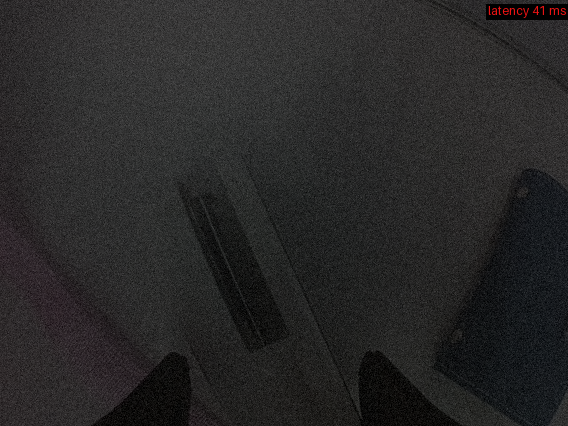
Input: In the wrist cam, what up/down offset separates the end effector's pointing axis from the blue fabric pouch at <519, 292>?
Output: Up 1.5 cm
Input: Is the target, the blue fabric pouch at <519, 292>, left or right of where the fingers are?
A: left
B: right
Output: B
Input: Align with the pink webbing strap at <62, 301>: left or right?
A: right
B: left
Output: B
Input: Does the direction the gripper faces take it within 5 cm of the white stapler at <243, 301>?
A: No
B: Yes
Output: B
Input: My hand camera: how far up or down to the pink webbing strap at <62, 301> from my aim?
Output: Up 0.2 cm
